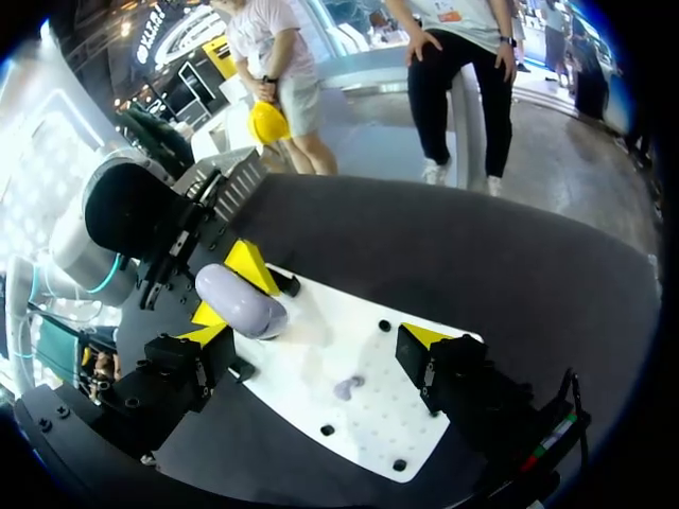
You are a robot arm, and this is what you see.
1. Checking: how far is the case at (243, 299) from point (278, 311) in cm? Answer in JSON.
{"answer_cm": 2.4}
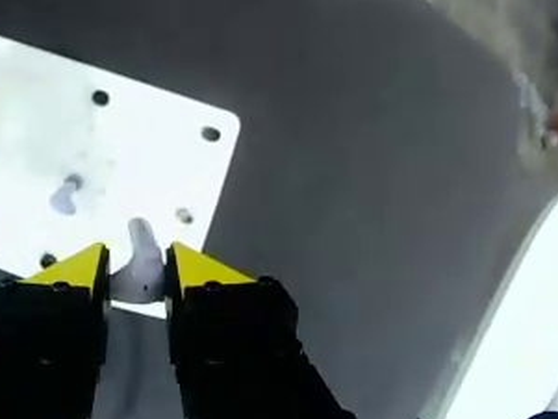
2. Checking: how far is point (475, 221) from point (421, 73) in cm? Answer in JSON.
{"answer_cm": 17.2}
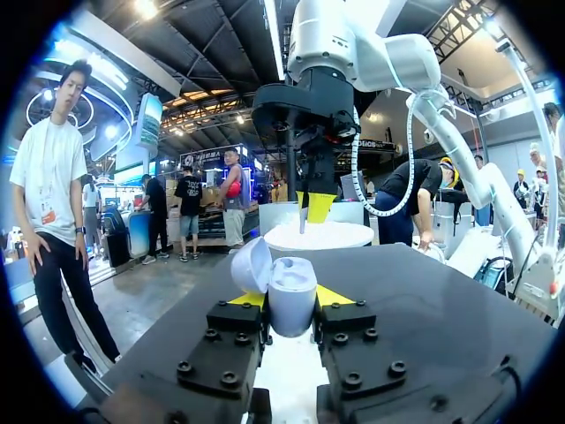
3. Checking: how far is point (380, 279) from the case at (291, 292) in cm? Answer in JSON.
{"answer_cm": 37.5}
